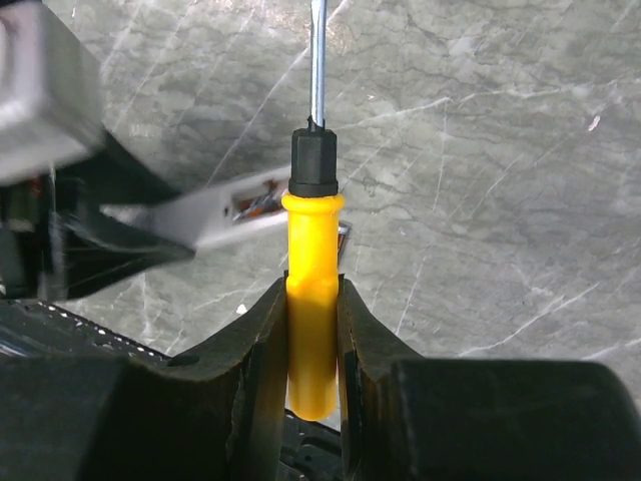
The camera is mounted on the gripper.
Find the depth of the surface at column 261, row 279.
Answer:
0.296 m
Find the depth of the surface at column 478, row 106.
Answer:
0.233 m
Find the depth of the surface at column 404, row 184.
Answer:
0.254 m
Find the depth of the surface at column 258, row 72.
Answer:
0.252 m
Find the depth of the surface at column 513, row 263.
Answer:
0.255 m
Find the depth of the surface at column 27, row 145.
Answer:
0.130 m
